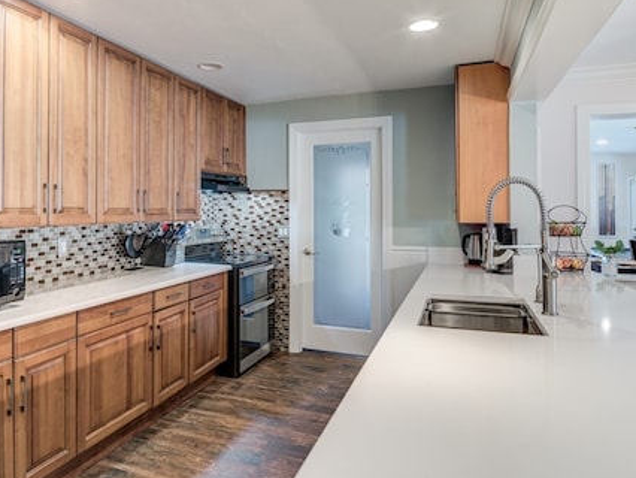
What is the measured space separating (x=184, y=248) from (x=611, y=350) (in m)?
3.08

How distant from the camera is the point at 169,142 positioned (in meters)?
3.27

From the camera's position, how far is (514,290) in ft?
8.52

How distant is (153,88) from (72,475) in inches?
91.0

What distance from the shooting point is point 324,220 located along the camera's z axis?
176 inches

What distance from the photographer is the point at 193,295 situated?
3.28 meters

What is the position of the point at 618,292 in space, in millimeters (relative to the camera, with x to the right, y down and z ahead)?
(1463, 250, 2613)

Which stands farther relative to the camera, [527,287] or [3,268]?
[527,287]

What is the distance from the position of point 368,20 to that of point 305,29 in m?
0.34

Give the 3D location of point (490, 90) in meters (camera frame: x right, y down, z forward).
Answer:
(1.15, -1.02, 3.37)

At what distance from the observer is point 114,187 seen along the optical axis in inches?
106

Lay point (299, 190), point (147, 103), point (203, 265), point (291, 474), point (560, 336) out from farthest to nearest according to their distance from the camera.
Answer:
point (299, 190) → point (203, 265) → point (147, 103) → point (291, 474) → point (560, 336)

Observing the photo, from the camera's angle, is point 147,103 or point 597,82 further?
point 597,82

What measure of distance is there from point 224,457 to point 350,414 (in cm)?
187

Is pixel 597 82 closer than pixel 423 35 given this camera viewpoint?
No

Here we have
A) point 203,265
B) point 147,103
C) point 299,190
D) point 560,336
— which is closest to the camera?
point 560,336

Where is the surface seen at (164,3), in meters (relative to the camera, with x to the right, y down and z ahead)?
(-0.74, -1.14, 2.17)

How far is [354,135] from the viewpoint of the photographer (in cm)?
430

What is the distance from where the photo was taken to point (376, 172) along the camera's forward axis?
4266mm

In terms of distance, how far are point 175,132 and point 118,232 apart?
0.83 m

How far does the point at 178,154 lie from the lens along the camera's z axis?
3380 millimetres

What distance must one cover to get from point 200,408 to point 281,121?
8.36 ft

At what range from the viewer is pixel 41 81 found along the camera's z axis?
2.15m
